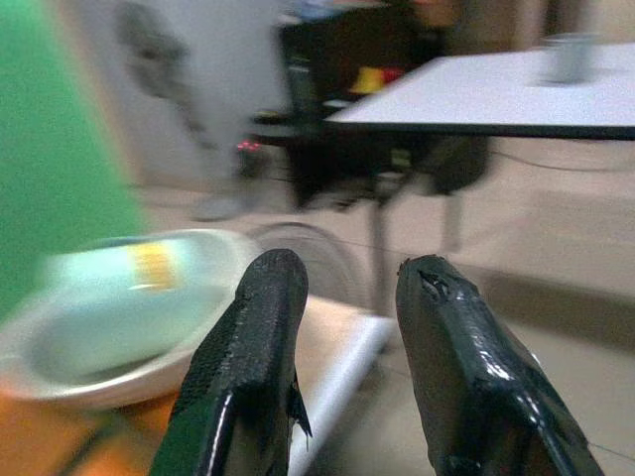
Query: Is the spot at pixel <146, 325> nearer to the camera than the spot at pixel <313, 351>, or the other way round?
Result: Looks like the spot at pixel <146, 325>.
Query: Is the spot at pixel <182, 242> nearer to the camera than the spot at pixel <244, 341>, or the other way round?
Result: Looks like the spot at pixel <244, 341>.
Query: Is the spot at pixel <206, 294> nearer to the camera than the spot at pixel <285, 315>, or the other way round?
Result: Looks like the spot at pixel <285, 315>.
